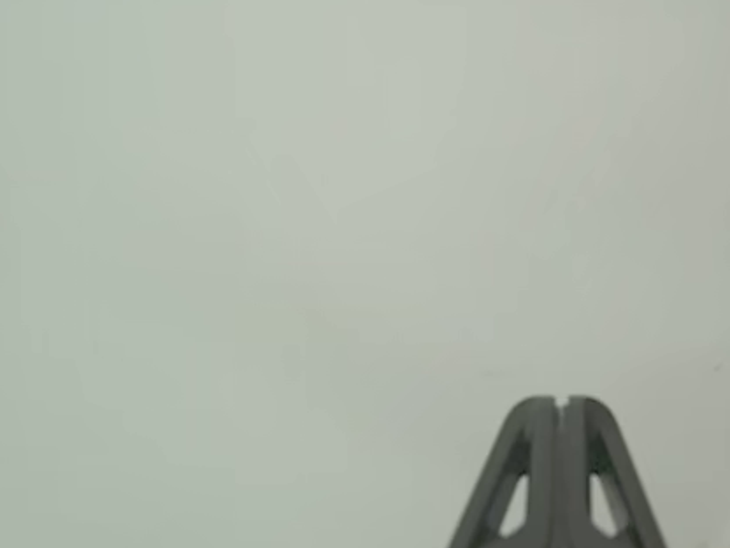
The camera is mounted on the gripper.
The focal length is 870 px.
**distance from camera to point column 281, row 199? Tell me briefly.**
680 mm, roughly.

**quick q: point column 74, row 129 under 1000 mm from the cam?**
Yes.

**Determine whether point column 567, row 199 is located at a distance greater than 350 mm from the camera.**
Yes.

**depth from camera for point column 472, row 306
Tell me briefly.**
Looks like 699 mm.

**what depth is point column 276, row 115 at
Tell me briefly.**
It's roughly 651 mm from the lens.

